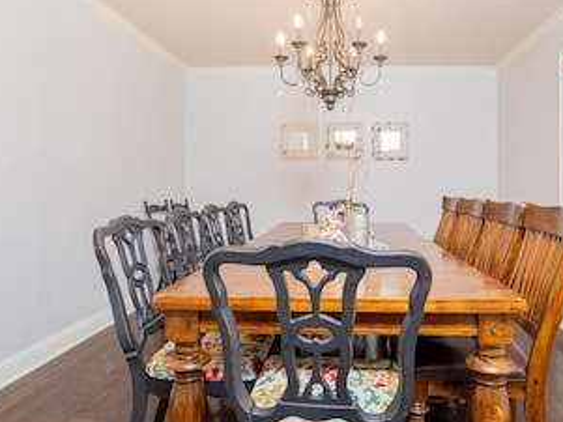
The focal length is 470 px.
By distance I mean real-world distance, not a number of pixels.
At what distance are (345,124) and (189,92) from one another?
70.4 inches

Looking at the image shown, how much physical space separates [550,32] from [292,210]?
3.12m

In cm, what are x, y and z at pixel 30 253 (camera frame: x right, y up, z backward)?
(-142, -23, -299)

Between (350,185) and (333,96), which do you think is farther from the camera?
(350,185)

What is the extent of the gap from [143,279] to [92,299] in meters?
1.99

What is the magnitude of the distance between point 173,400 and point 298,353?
487mm

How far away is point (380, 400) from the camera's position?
131 centimetres

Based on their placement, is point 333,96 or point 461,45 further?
point 461,45

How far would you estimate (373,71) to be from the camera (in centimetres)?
500

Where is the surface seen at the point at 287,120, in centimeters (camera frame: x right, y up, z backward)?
(11, 104, -526)

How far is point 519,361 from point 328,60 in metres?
1.91

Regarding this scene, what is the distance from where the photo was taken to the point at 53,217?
3.19 m

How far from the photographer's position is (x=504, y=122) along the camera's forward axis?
184 inches

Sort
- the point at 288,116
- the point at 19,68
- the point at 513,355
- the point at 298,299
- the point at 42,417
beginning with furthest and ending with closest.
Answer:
the point at 288,116, the point at 19,68, the point at 42,417, the point at 513,355, the point at 298,299

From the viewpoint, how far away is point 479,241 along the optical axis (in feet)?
7.78

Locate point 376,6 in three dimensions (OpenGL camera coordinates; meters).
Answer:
(0.73, 1.52, -3.31)

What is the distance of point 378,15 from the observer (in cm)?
351

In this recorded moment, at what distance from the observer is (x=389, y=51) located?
4449 mm

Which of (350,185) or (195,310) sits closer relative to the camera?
(195,310)

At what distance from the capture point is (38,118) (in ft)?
9.90

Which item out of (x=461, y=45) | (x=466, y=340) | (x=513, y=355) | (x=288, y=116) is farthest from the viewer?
(x=288, y=116)

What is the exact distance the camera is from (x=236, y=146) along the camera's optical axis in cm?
538

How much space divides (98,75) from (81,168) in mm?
727
